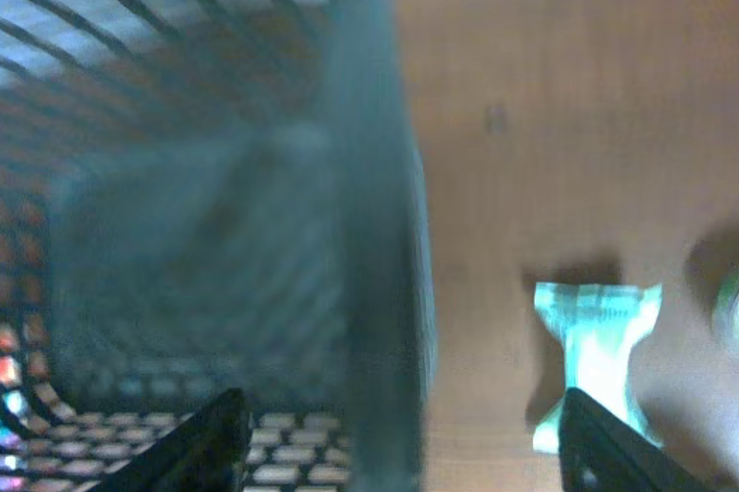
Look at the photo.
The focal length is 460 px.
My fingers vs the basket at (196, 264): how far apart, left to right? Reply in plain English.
Should be 17.6 cm left.

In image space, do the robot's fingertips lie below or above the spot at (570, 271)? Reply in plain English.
The robot's fingertips appear below the spot at (570, 271) in the 2D image.

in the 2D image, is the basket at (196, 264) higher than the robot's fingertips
Yes.

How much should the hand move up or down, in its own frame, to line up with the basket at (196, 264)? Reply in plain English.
You'd move 10.1 cm down.

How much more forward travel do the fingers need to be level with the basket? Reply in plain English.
About 26.2 cm along the axis.

